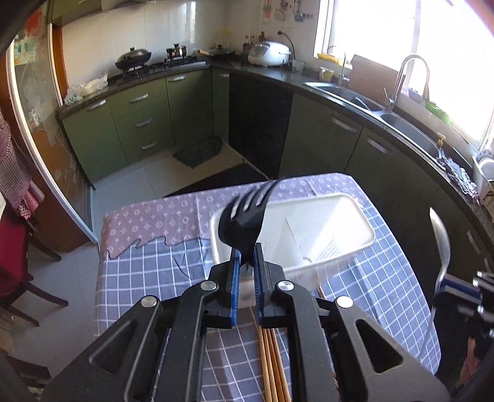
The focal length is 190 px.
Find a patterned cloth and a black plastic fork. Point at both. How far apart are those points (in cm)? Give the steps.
Patterned cloth: at (379, 278), depth ≈ 26.6 cm
Black plastic fork: at (239, 231), depth ≈ 11.5 cm
Offset in the image plane ≈ 28.0 cm
Depth offset = 26.6 − 11.5 = 15.1 cm
Straight-line distance = √(offset in the image plane² + depth offset²) = √(28.0² + 15.1²) = 31.8 cm
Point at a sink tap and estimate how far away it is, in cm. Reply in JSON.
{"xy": [342, 77], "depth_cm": 90.7}
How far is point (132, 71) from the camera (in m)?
1.094
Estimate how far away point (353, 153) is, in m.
0.715
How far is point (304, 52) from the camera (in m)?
1.108
